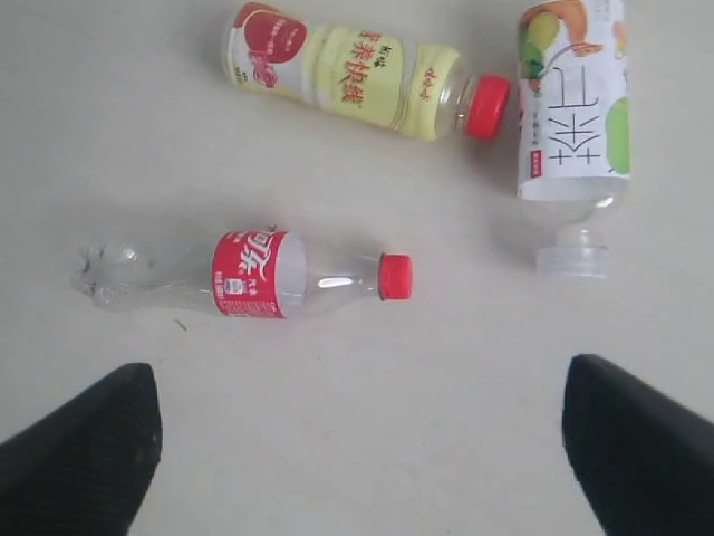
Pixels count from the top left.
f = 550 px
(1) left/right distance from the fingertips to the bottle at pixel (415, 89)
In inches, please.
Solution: Probably 1.6 in right.
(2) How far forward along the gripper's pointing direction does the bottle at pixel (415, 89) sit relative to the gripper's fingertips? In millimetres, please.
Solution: 260 mm in the pointing direction.
